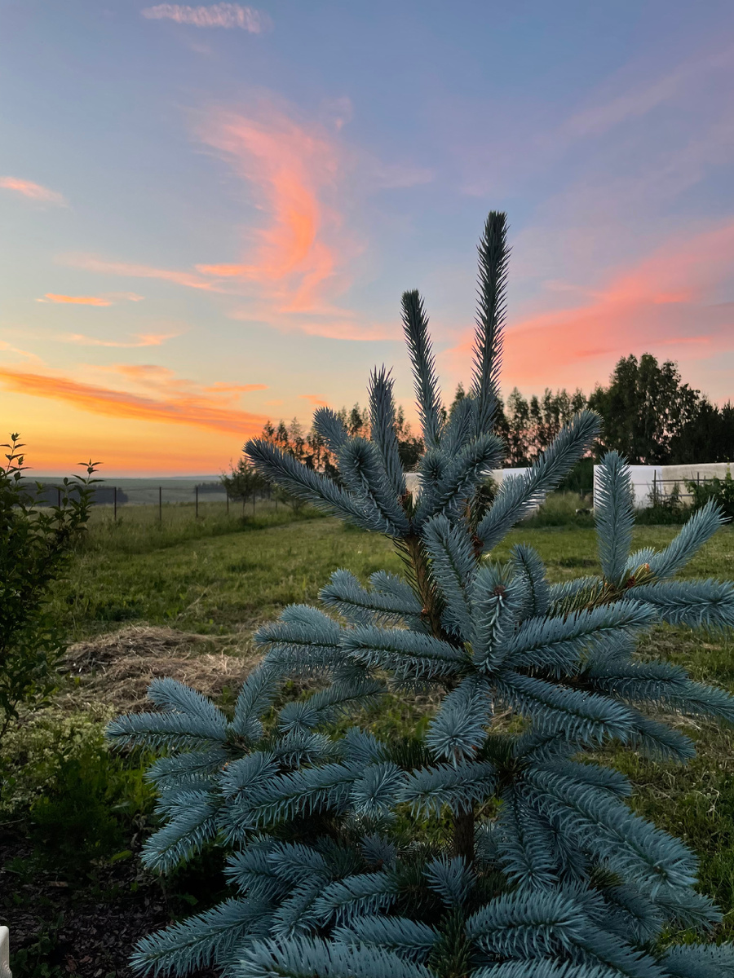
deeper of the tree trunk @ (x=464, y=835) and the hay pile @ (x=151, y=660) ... The hay pile
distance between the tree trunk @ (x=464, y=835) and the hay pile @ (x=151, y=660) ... 10.7 feet
